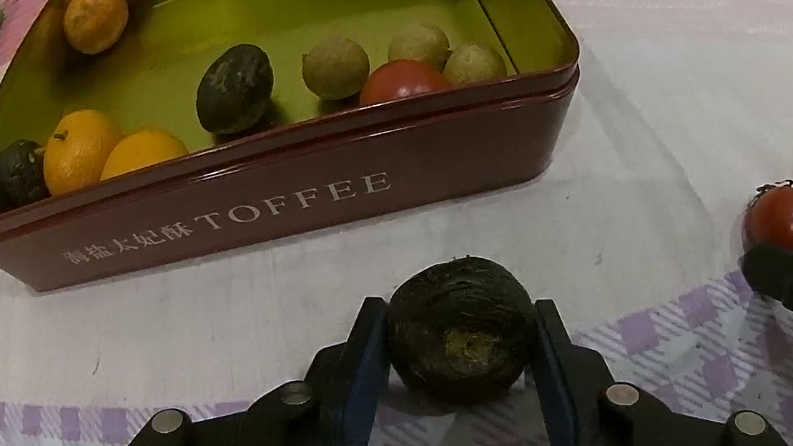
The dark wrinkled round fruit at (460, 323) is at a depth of 0.105m.
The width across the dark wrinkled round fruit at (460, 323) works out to 0.038m.
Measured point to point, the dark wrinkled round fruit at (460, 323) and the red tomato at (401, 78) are 0.081m apart.
